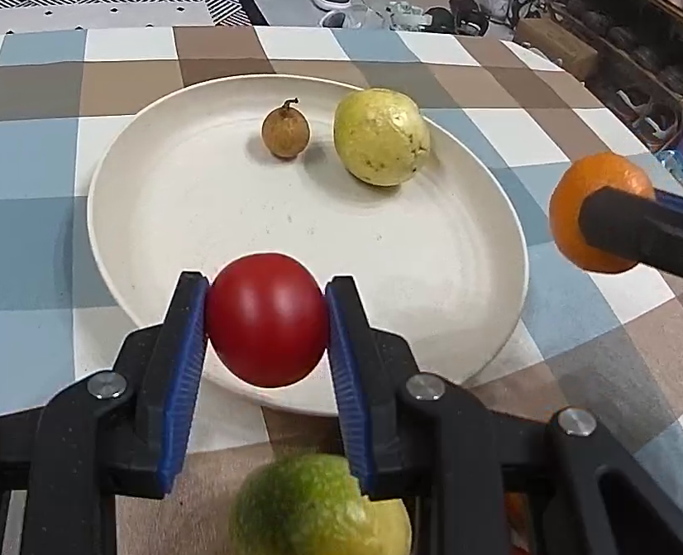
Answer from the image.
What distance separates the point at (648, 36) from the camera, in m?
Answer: 1.492 m, roughly.
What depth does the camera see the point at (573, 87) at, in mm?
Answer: That's 513 mm.
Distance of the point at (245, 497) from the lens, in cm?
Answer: It's 15.3 cm away.
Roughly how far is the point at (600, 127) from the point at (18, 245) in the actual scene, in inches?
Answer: That's roughly 20.4 in.
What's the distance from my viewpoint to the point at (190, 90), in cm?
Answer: It's roughly 28.5 cm from the lens.
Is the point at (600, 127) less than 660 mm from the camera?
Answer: Yes.
